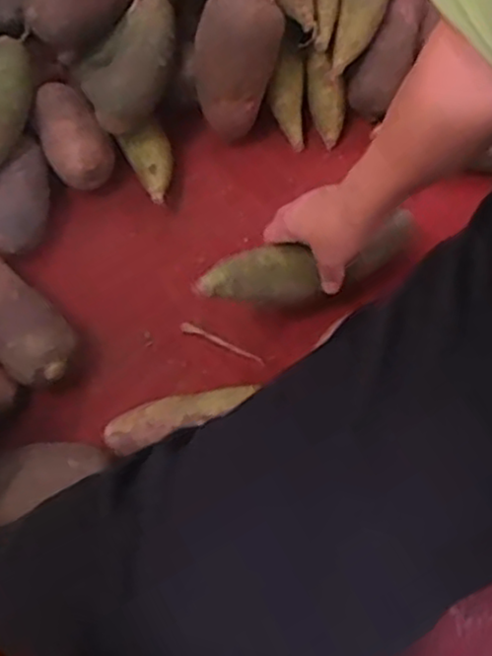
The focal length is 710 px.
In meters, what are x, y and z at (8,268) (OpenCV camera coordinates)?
(-0.235, -0.062, 0.730)

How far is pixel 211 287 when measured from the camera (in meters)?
0.637

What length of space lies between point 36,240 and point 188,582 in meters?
0.571

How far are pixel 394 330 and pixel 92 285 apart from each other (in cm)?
48.9

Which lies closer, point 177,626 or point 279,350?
point 177,626

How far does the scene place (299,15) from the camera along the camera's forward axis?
2.379 feet

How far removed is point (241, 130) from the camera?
0.795 metres

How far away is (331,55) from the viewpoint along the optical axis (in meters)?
0.756

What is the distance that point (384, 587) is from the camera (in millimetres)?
275

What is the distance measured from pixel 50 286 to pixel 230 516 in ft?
1.685

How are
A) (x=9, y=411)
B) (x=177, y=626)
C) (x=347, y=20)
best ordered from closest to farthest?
(x=177, y=626) → (x=9, y=411) → (x=347, y=20)

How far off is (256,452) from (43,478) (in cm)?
37.6

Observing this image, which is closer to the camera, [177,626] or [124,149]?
[177,626]

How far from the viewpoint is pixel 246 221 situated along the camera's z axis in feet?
2.550

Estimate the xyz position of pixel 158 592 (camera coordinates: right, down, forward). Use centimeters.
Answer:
(-2.9, 9.0, 25.3)

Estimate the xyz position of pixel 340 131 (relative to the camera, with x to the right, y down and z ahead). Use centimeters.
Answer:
(11.0, -22.7, 79.8)

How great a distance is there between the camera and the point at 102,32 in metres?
0.824

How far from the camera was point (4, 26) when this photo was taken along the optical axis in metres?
0.796

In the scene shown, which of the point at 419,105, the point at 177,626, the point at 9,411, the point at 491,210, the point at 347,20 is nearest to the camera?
the point at 177,626

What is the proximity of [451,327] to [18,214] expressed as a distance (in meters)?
0.553

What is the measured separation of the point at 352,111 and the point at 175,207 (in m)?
0.230

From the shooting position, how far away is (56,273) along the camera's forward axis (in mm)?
734

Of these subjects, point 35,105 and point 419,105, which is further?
point 35,105
